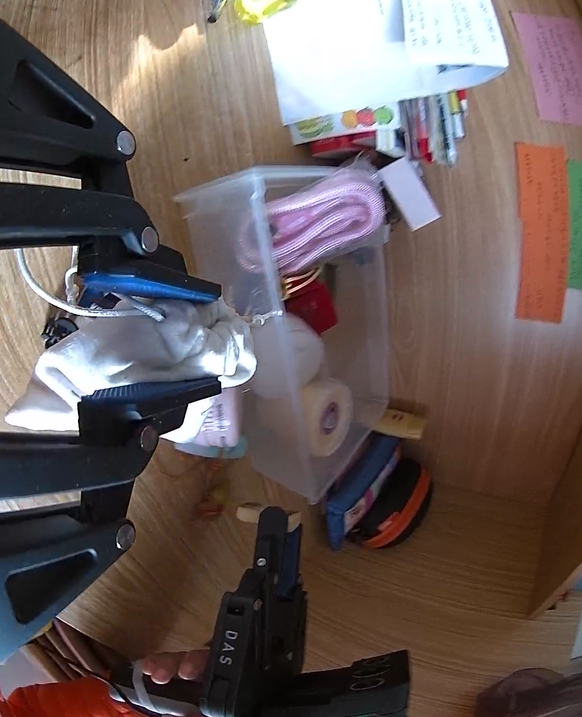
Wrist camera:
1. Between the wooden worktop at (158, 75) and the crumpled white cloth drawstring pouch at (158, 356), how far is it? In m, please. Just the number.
0.206
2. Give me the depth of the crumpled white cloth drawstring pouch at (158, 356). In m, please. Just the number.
0.107
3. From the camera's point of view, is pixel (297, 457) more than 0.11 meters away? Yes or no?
yes
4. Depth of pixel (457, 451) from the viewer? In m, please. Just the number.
0.470
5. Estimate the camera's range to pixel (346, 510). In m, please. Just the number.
0.386
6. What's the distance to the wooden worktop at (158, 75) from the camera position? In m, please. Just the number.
0.149
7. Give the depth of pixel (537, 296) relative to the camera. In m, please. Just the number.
0.303
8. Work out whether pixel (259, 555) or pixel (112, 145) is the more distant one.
pixel (259, 555)
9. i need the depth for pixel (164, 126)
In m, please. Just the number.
0.169
